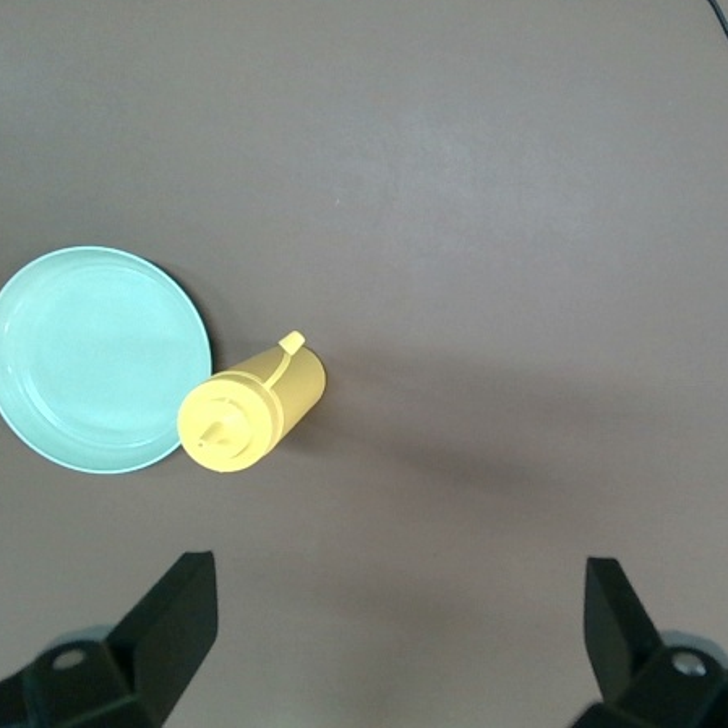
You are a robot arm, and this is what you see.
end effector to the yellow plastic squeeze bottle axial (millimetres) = 230
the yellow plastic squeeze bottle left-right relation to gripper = left
